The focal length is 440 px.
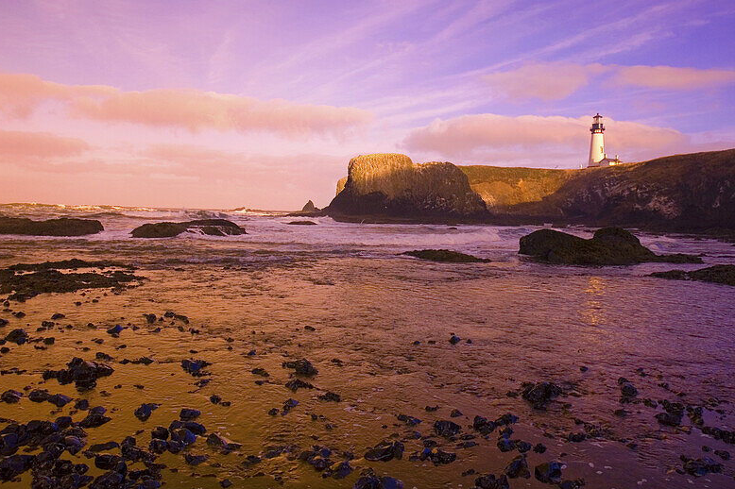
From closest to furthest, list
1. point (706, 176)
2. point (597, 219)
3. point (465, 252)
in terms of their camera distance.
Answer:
point (465, 252)
point (706, 176)
point (597, 219)

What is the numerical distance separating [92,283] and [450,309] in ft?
42.3

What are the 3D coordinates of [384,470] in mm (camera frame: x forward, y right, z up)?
(5028, 149, -2493)

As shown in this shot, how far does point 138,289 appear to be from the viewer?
15.2 metres

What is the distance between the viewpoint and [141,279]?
17.3 meters

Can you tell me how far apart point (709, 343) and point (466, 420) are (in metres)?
8.00

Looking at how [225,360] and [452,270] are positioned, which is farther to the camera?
[452,270]

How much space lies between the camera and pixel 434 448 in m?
5.57

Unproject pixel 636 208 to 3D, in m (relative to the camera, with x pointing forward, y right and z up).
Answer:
(75.98, 42.93, 6.03)

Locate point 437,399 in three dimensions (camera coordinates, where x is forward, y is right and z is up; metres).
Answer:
(7.12, 1.05, -2.41)

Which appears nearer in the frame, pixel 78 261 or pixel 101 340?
pixel 101 340

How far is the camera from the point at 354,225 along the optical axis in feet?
236

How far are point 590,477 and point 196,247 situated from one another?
1240 inches

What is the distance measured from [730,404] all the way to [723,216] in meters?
65.6

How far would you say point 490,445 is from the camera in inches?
228

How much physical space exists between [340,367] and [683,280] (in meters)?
19.6

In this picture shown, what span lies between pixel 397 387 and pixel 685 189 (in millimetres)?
77462

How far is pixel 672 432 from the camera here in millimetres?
6460

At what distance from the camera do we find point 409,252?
104 ft

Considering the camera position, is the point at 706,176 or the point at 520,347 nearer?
the point at 520,347

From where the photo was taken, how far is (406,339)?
1050 centimetres

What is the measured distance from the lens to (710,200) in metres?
63.9

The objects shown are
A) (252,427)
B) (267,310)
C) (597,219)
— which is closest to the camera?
(252,427)
